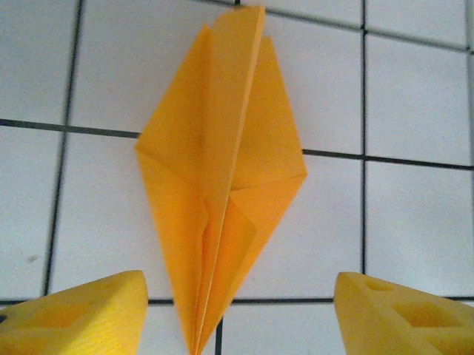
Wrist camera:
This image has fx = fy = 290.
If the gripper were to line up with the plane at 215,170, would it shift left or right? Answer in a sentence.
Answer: The plane at 215,170 lies to the gripper's left.
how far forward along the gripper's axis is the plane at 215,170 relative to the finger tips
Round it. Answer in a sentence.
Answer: Depth-wise, along the approach, the plane at 215,170 lies in front of the fingers by 8 centimetres.
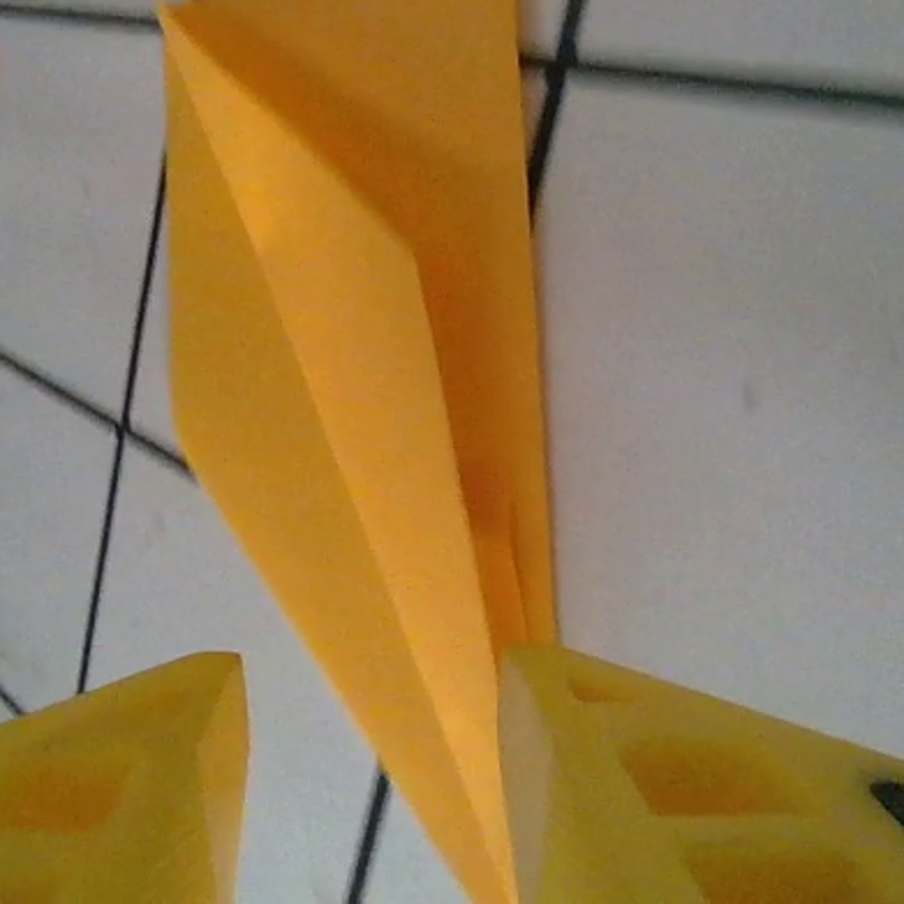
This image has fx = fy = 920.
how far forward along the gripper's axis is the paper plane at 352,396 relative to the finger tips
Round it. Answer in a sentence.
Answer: Depth-wise, along the approach, the paper plane at 352,396 lies in front of the fingers by 8 centimetres.
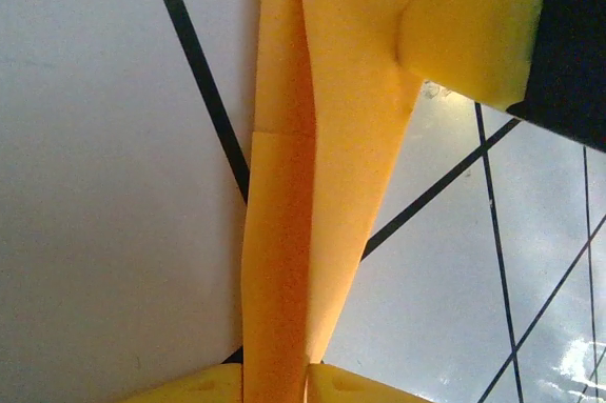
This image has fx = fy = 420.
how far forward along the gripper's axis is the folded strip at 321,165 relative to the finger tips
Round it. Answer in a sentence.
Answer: Depth-wise, along the approach, the folded strip at 321,165 lies in front of the fingers by 2 centimetres.
